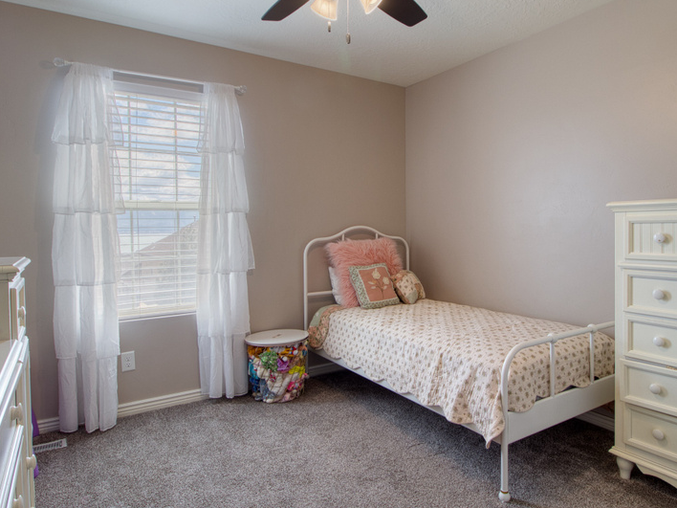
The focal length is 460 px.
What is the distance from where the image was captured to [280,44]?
3.22 metres

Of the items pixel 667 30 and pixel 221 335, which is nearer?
pixel 667 30

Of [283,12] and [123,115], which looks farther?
[123,115]

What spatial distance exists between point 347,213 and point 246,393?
1595 mm

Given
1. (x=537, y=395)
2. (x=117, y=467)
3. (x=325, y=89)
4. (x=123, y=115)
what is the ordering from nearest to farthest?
(x=537, y=395), (x=117, y=467), (x=123, y=115), (x=325, y=89)

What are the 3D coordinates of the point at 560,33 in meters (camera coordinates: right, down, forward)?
(1.42, -1.41, 2.73)

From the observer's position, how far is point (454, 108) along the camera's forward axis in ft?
11.8

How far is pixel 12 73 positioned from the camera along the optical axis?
9.05ft

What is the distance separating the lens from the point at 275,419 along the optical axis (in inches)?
116

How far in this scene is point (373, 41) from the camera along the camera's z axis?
3.10 metres

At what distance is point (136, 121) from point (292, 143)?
1.07 meters

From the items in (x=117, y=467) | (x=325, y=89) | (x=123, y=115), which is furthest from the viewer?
(x=325, y=89)

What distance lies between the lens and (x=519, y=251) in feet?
10.2

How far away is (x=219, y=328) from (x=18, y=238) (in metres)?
1.25

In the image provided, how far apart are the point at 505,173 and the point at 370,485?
2.21 metres

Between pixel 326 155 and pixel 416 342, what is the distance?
188 centimetres

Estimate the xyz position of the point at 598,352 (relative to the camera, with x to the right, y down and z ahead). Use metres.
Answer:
(1.37, 0.52, 2.30)

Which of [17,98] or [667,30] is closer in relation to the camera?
[667,30]

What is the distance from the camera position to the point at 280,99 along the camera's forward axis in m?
3.52

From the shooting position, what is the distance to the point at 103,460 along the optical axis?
254 centimetres

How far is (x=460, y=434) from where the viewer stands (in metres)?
2.62

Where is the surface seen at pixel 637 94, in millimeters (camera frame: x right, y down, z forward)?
(1674, -894, 2365)

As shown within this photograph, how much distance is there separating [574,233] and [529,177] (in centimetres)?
52
